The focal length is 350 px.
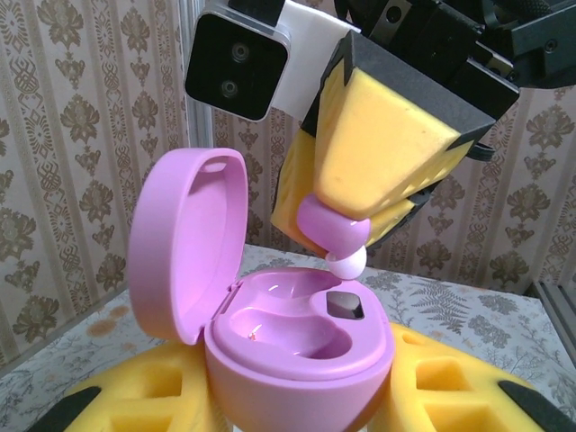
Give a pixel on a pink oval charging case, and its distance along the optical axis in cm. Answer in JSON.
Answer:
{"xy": [297, 346], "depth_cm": 7.4}

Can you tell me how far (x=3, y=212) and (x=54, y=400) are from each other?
246 millimetres

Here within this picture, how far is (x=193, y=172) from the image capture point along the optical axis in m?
0.06

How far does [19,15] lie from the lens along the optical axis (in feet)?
1.44

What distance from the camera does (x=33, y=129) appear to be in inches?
18.65

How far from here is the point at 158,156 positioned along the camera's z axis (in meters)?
0.71

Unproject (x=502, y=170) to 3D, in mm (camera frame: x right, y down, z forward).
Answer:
(381, -83, 627)

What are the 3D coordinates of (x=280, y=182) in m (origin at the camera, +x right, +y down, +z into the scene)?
(-0.004, -0.014, 0.146)

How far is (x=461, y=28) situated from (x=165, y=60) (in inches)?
26.91

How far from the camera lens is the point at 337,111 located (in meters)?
0.10

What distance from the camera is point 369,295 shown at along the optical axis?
0.09 m

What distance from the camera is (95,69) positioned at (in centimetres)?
54.8

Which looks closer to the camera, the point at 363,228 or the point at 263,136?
the point at 363,228

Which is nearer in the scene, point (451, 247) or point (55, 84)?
point (55, 84)

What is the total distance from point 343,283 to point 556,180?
68.1 centimetres

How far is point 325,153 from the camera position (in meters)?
0.09

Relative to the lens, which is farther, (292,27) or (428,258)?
(428,258)

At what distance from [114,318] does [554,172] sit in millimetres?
775
